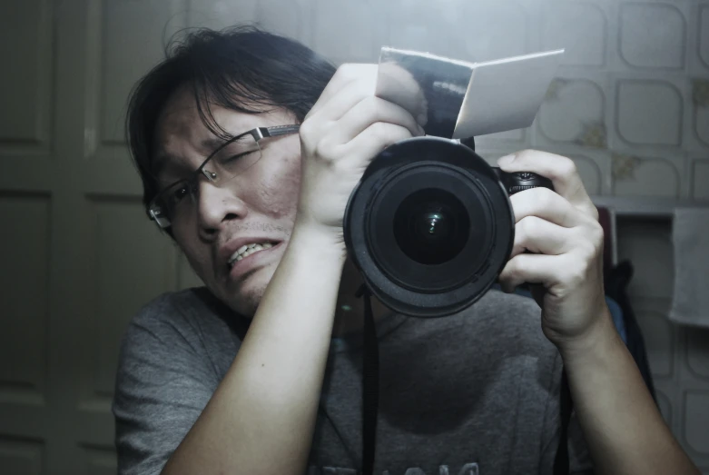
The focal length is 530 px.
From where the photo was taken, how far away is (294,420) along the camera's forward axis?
0.43 metres

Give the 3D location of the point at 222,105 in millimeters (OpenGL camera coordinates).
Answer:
(-159, 159, -638)

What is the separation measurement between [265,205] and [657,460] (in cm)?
46

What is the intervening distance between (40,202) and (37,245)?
107 millimetres

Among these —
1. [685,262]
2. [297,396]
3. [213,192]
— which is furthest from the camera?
[685,262]

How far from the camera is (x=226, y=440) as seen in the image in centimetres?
42

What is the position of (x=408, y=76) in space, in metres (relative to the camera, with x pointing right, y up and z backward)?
(0.04, 0.12, -0.40)

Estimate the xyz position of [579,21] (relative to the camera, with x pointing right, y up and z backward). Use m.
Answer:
(0.49, 0.47, -1.14)

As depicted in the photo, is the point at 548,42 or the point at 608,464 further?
the point at 548,42

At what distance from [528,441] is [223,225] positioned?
44cm

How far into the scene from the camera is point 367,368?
51cm

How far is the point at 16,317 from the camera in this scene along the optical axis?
134 cm

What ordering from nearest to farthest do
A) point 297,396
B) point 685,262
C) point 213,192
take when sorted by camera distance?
point 297,396 < point 213,192 < point 685,262

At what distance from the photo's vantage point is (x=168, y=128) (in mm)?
673

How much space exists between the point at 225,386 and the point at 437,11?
97cm

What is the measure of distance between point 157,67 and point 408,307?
1.82 feet

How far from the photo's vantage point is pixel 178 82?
712mm

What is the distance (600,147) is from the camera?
3.81 feet

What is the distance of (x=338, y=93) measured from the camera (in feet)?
1.42

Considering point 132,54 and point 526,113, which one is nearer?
point 526,113

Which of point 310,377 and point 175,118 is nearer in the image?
point 310,377

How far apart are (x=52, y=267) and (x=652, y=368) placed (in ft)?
4.70

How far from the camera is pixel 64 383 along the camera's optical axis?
4.33ft
